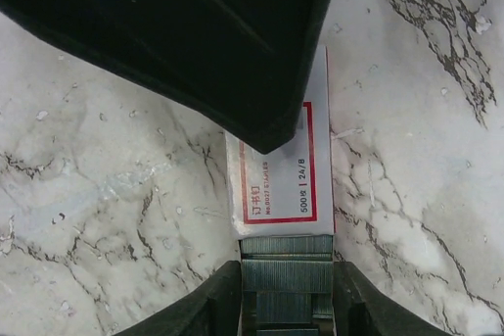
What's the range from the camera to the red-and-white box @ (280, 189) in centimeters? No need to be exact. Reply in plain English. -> Roughly 14 cm.
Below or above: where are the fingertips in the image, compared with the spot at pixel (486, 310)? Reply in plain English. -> The fingertips appear above the spot at pixel (486, 310) in the image.
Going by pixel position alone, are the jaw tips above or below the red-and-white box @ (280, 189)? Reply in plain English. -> In the frame, the jaw tips are below the red-and-white box @ (280, 189).
